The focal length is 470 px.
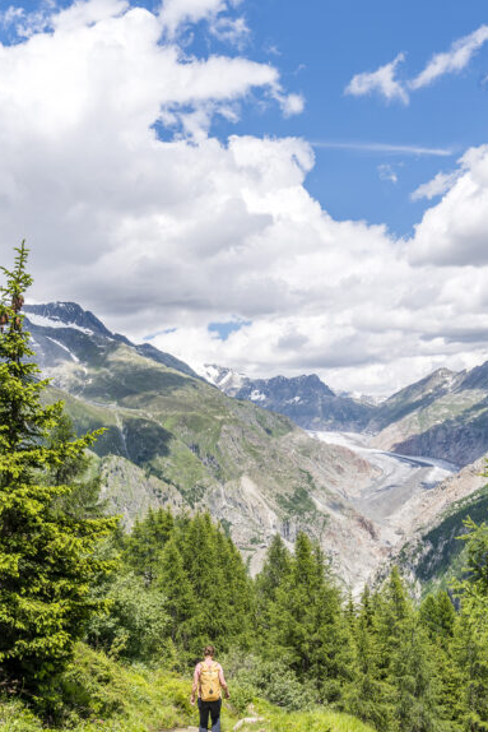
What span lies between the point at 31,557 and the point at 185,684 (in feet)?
49.1

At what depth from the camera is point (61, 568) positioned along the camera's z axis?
1279 centimetres

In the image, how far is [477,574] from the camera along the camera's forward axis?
11.9 m

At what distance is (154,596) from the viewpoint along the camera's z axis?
1189 inches

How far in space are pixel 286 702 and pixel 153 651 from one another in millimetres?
16710

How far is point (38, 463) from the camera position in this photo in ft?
42.1

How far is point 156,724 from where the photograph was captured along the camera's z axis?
16865mm

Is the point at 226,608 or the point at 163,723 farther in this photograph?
the point at 226,608

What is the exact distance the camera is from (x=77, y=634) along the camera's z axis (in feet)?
41.0

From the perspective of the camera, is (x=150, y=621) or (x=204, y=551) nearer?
(x=150, y=621)

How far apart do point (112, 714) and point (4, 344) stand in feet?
37.0

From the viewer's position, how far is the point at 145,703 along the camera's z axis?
18.2 m

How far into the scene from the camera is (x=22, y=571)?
12.5 m

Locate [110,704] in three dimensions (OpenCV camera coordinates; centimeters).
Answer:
(-408, 1040, 1465)

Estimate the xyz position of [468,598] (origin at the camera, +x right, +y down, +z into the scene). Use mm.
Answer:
(5443, 5646, 11223)

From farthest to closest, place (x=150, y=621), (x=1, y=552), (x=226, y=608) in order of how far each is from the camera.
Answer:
(x=226, y=608) → (x=150, y=621) → (x=1, y=552)

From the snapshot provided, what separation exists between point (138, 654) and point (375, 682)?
74.2ft

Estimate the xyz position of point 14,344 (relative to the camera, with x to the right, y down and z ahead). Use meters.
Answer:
(-6.14, -0.55, 12.95)

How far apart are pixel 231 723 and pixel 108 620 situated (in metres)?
9.36

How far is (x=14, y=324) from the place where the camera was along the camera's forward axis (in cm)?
1328

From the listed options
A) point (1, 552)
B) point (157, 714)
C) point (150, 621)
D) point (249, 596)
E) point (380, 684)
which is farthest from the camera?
point (249, 596)

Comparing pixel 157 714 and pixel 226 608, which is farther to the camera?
pixel 226 608

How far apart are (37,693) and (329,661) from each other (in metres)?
28.6
